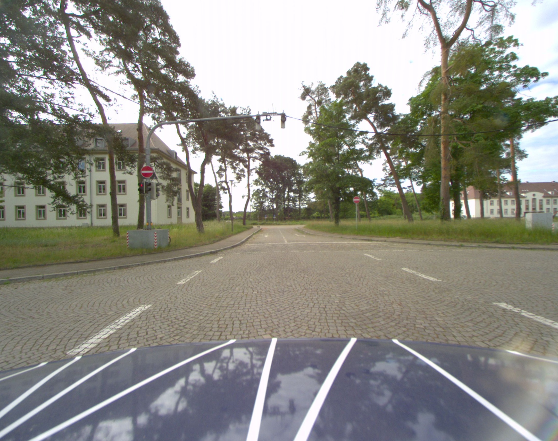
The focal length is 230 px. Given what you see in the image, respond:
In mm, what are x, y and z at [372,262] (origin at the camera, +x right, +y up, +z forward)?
(3540, -1582, 8993)

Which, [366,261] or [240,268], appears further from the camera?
[366,261]

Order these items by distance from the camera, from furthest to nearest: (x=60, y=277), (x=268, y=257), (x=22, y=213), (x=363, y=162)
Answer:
(x=22, y=213)
(x=363, y=162)
(x=268, y=257)
(x=60, y=277)

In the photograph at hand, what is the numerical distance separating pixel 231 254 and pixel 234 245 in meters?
3.28

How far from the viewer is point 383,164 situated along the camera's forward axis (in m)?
60.9

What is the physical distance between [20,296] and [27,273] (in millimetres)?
2967

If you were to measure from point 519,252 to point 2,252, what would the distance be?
987 inches

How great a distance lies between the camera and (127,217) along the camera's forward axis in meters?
34.2

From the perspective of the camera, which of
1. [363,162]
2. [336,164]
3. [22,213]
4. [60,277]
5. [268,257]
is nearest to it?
[60,277]

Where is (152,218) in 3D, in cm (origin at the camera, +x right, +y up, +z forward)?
(-1868, 30, 3432)

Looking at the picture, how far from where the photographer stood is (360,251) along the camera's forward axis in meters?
12.0

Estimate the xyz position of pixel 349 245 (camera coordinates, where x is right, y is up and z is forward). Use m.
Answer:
(4.45, -1.54, 14.81)

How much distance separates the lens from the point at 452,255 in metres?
10.8

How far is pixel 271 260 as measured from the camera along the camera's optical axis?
373 inches

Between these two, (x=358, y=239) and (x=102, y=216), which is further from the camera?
(x=102, y=216)

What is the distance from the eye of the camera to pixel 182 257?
1047 cm

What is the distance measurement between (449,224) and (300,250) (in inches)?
425

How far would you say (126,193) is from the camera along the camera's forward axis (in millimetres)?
34171

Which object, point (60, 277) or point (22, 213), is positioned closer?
point (60, 277)

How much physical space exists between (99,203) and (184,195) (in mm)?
13757

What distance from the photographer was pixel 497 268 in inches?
305

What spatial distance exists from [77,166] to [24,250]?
20.2 ft

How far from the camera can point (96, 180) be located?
112 ft
